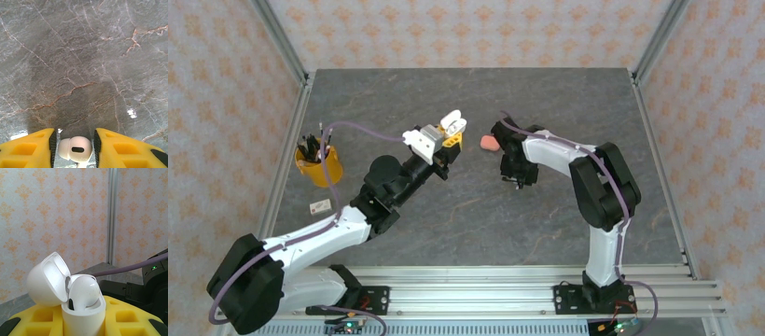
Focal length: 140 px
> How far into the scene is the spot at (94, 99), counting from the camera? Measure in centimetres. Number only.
8.7
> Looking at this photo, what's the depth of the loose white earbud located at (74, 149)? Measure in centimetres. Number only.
8.3
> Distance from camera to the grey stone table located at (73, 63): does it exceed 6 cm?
Yes.
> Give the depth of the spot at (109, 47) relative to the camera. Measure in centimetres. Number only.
7.9
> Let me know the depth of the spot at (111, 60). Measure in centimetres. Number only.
8.1
